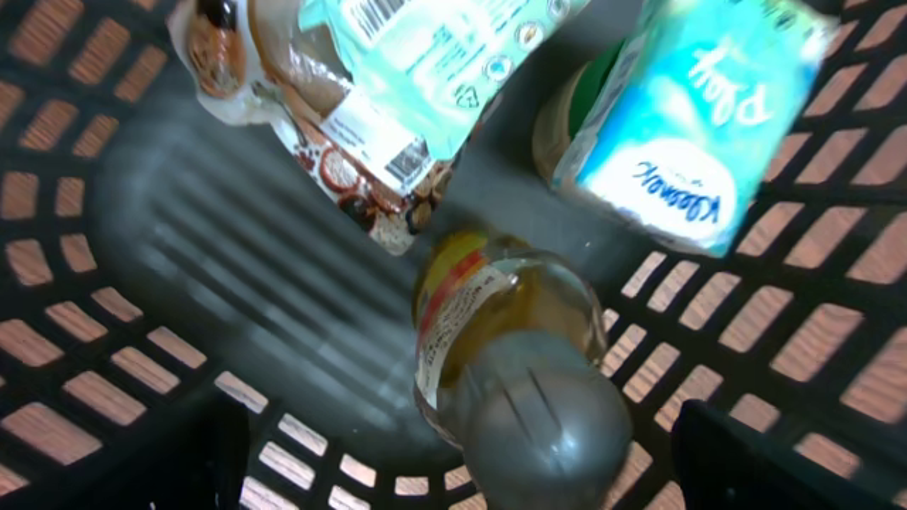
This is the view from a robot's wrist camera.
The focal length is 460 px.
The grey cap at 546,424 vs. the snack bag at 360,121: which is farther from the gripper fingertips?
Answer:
The snack bag.
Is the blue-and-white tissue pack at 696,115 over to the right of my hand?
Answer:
Yes.
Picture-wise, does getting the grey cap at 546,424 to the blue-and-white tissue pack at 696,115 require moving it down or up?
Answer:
Up.
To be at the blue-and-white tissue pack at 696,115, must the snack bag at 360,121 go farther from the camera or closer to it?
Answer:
Closer.
